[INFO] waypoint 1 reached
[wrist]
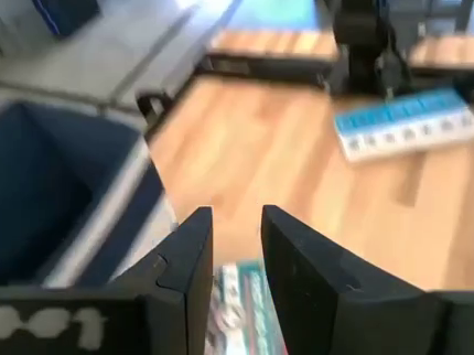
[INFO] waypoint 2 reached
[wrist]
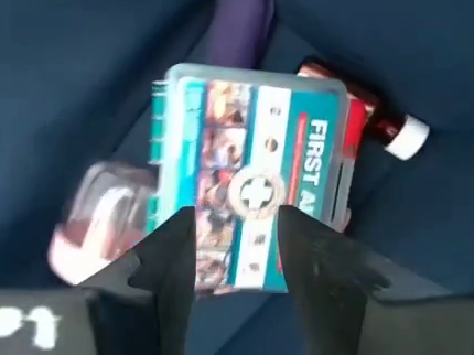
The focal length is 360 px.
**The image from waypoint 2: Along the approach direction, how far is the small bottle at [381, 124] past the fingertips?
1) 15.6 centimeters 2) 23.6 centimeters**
1

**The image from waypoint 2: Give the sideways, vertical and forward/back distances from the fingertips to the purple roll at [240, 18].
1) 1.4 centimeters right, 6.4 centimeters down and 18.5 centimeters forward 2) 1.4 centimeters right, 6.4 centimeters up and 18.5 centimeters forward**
2

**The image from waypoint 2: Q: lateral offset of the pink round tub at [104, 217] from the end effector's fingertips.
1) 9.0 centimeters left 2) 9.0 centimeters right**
1

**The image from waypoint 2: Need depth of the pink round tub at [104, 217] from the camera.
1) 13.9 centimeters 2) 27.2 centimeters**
2

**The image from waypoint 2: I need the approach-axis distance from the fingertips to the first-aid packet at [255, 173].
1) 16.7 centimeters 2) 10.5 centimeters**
2

